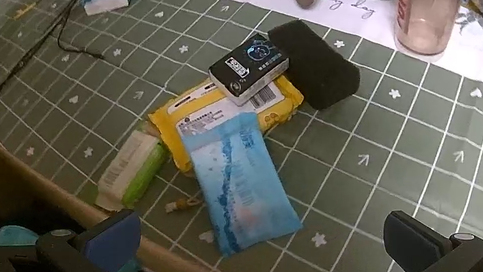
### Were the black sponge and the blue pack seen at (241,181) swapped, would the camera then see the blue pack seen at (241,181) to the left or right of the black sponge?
right

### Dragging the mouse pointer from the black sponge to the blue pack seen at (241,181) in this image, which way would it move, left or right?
left

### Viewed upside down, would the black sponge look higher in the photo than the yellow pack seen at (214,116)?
no

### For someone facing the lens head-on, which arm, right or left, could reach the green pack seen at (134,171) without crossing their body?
right

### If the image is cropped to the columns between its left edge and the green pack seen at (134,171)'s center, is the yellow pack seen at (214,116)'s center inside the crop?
no

